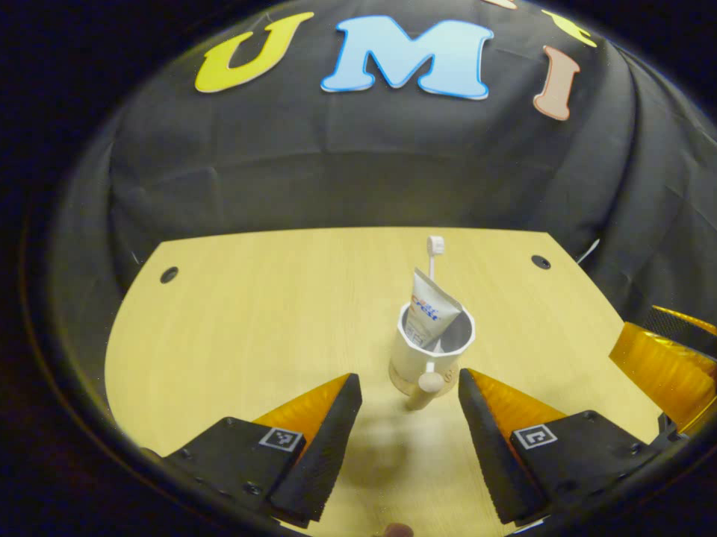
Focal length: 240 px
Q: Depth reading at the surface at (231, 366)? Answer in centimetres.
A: 27.4 cm
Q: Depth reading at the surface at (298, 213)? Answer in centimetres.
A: 56.9 cm
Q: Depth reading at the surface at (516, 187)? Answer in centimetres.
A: 49.1 cm
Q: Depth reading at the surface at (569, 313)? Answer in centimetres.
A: 29.5 cm
